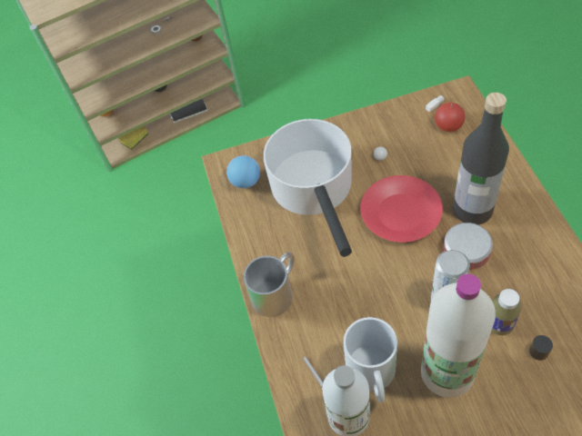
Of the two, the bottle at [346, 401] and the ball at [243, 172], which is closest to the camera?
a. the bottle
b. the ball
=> a. the bottle
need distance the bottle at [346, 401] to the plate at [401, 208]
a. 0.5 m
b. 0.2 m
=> a. 0.5 m
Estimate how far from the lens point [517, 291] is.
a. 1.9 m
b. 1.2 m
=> b. 1.2 m
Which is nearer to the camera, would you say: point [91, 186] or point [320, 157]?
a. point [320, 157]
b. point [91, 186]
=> a. point [320, 157]
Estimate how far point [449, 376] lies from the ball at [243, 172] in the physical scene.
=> 0.6 m.
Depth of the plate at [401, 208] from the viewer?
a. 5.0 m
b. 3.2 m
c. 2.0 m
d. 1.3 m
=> d. 1.3 m
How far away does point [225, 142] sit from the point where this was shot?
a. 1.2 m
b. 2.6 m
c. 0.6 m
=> b. 2.6 m
